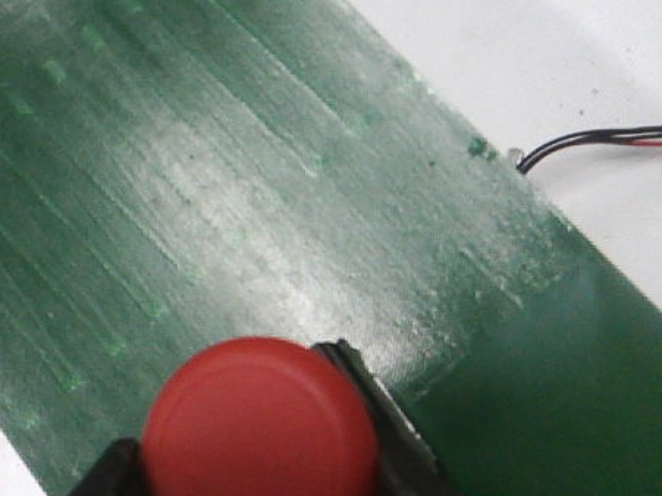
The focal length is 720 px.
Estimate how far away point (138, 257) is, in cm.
20.0
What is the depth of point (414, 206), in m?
0.188
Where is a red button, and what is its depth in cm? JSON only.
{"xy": [262, 446], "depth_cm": 10.6}
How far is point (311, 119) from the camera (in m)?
0.197
